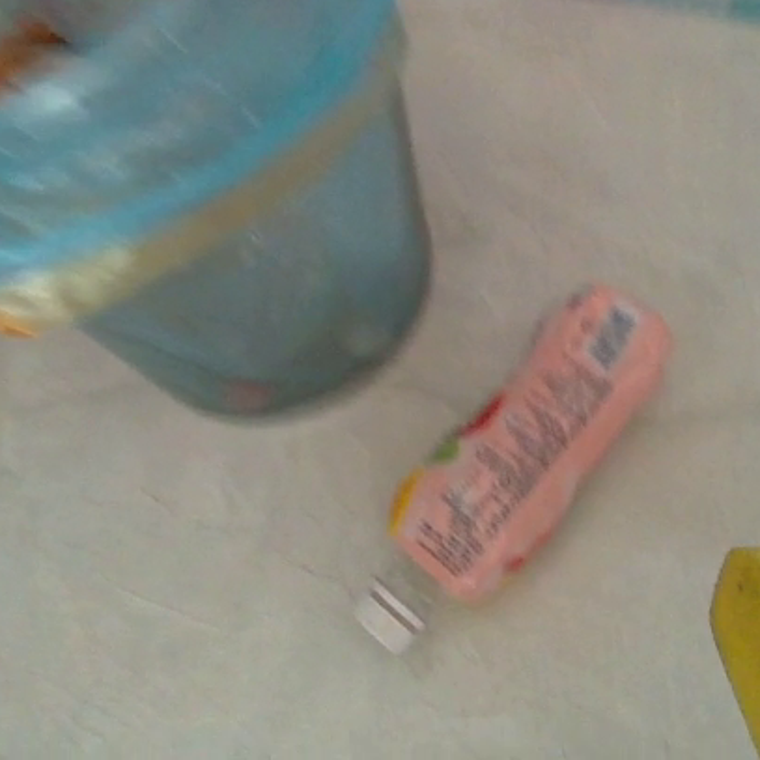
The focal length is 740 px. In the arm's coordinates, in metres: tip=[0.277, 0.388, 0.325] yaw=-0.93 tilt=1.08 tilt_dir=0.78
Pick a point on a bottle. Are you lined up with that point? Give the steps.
Bottle: pixel (493, 493)
Spot straight below the gripper: (513, 754)
Error right in the picture ≈ 0.009 m (measured parallel to the ground, though from here the point appears left of the landing spot)
Error up in the picture ≈ 0.101 m
Picture right, in the arm's axes = (cos(yaw), sin(yaw)) = (cos(-0.93), sin(-0.93)) = (0.598, -0.802)
Picture up, in the arm's axes = (-sin(yaw), cos(yaw)) = (0.802, 0.598)
Move = error right * picture right + error up * picture up = 0.009 * (0.598, -0.802) + 0.101 * (0.802, 0.598) = (0.086, 0.053) m
Target = tip + move = (0.277, 0.388) + (0.086, 0.053) = (0.363, 0.441) m
Length of the move = sqrt(0.086^2 + 0.053^2) = 0.101 m
Lined up (within 0.02 m)? 0.101 >= 0.02, so no
